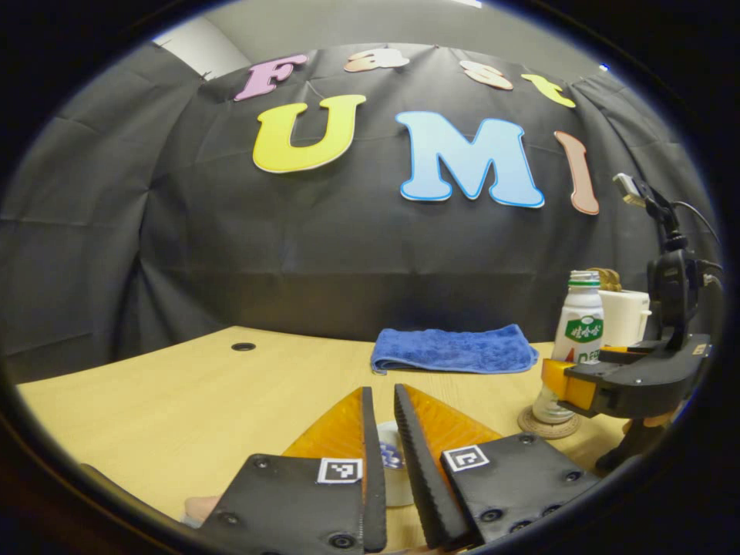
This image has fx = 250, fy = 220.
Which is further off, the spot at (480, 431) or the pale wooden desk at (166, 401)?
The pale wooden desk at (166, 401).
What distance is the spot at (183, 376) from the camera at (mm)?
321 millimetres.
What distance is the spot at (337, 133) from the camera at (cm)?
58.1 centimetres.
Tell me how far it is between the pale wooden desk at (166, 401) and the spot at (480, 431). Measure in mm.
398 millimetres.
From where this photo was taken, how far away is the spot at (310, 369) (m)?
0.451 metres.
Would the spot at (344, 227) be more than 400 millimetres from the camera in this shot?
Yes.
